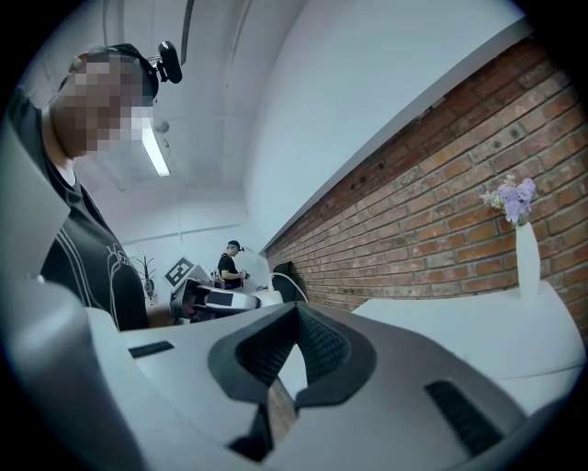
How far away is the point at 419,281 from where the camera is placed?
46.0cm

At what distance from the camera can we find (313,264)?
120.6cm

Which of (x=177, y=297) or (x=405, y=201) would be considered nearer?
(x=177, y=297)

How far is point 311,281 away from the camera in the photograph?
1277mm

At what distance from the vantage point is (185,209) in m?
2.46

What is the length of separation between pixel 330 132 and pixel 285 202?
0.69 metres

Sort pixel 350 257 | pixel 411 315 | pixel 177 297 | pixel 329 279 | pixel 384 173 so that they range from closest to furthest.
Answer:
pixel 177 297 → pixel 411 315 → pixel 384 173 → pixel 350 257 → pixel 329 279

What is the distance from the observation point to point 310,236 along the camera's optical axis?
1182 millimetres

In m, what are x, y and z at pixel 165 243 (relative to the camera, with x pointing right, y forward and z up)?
(-2.514, 2.123, -0.160)

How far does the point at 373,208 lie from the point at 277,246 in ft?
5.04

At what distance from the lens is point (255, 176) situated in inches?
76.87

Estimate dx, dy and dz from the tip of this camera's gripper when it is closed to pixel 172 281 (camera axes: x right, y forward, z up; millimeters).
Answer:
(-209, 84, -30)

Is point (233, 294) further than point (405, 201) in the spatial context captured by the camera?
No

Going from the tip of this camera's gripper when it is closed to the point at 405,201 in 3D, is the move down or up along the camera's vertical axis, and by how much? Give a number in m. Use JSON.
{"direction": "up", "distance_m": 0.193}

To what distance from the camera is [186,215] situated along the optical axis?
243.9 centimetres

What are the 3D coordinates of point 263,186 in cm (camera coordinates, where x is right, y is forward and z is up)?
(-40.7, 170.2, 62.7)

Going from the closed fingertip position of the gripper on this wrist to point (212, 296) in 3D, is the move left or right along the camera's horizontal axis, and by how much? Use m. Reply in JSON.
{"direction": "left", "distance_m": 0.121}

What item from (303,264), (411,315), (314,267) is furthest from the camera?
(303,264)

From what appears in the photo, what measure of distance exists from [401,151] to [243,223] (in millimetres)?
2862

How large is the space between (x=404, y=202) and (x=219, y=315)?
2.346ft

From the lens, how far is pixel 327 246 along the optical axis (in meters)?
1.00

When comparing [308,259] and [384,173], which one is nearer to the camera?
[384,173]

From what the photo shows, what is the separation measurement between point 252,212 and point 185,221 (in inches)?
57.36

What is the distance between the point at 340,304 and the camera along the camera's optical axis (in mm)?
949

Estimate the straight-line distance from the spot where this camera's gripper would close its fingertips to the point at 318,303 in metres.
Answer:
1.29

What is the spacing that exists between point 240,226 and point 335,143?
8.528 ft

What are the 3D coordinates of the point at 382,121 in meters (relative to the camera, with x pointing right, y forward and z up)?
(0.320, 0.371, 0.413)
